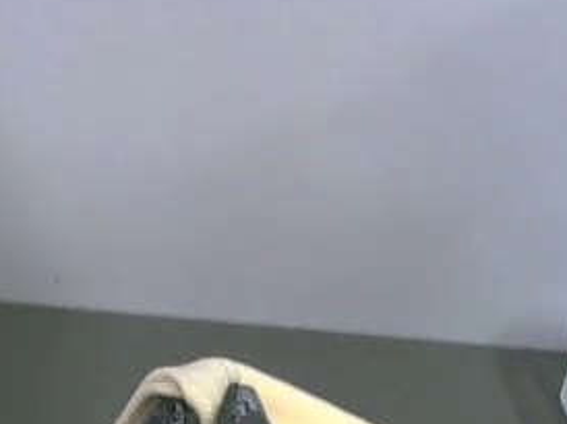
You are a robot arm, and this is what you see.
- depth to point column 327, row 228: 84.7 centimeters
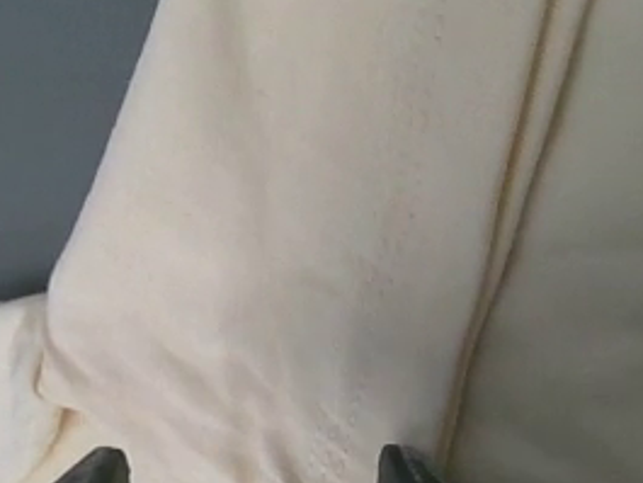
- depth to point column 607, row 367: 12.1 centimeters
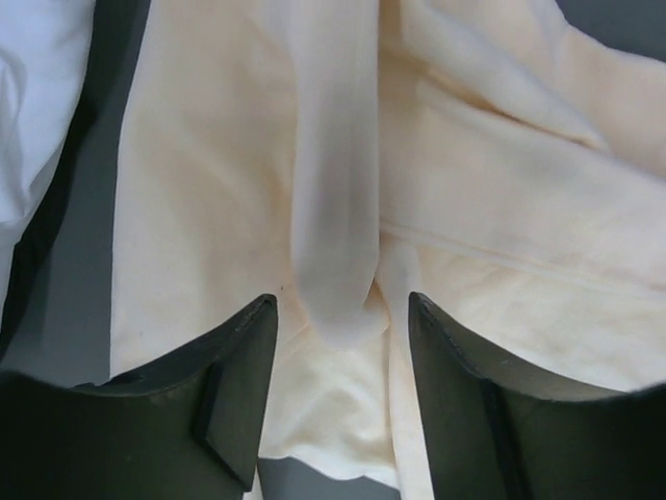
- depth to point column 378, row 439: 21.4 centimeters
